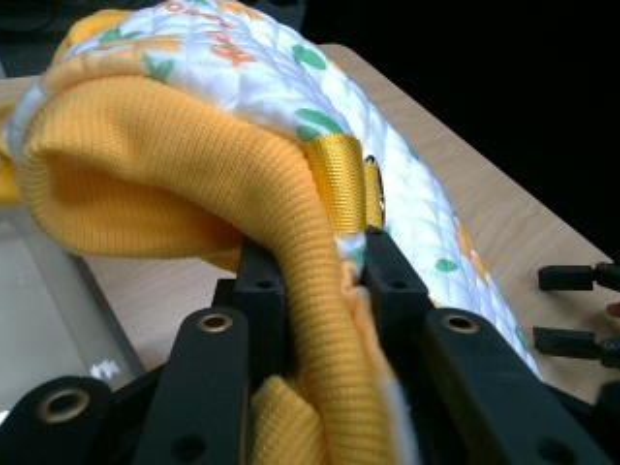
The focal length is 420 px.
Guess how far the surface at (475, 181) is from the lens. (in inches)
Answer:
19.3 inches.
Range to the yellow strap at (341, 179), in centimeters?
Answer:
8.7 centimeters.
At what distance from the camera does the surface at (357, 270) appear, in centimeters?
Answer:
8.9 centimeters.
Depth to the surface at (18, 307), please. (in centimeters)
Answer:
23.6 centimeters.
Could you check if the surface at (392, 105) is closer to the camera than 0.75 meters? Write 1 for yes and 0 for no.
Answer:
1
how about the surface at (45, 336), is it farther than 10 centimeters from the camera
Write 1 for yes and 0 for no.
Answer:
1
